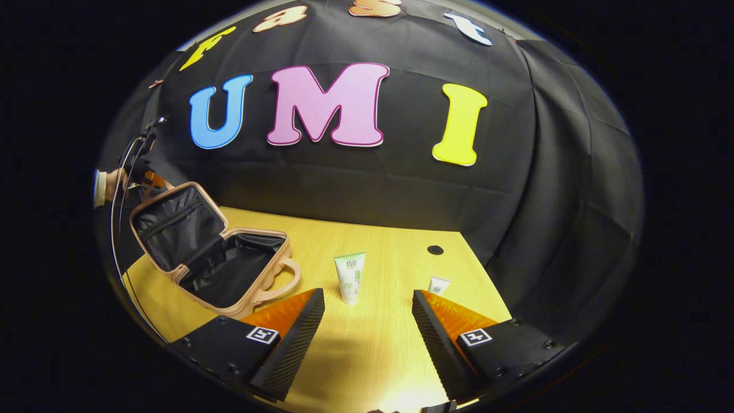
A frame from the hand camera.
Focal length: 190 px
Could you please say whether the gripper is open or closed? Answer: It is open
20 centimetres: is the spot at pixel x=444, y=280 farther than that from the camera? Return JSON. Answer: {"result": true}
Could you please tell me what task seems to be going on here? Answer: Probably packing tubes into a case
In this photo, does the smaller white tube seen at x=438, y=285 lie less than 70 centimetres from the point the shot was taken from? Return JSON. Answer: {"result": true}
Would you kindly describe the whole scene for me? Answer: A light wooden table stands in front of a black cloth backdrop decorated with large colorful letters. On the table are a small pinkish-beige case with a dark lining and two pale tubes, and a person's hand is visible at the left. Two black and orange gripper fingers reach in from the bottom of the view.
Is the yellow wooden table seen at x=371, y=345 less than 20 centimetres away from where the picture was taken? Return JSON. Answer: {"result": false}
